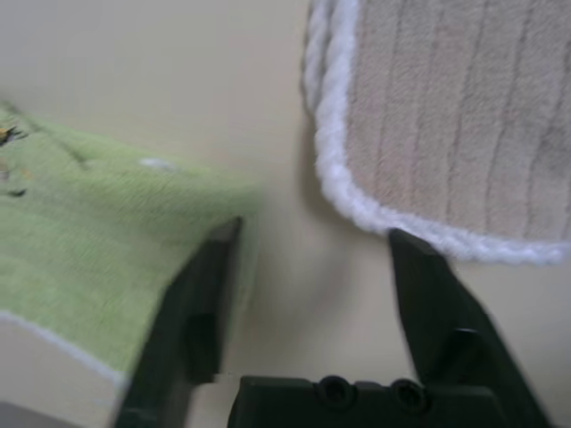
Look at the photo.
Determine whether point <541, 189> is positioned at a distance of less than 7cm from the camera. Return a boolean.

false

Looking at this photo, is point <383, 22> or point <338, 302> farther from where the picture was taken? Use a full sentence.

Depth comparison of point <383, 22> and point <338, 302>: the farther is point <338, 302>.

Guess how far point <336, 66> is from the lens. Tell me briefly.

The z-distance from the camera to point <336, 66> is 14.6cm.

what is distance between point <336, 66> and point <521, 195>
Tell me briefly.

From point <336, 66> to point <521, 195> it is 10.1cm.

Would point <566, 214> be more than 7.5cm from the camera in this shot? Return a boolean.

true

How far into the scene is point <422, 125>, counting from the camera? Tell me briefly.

The camera depth at point <422, 125> is 15.3cm.

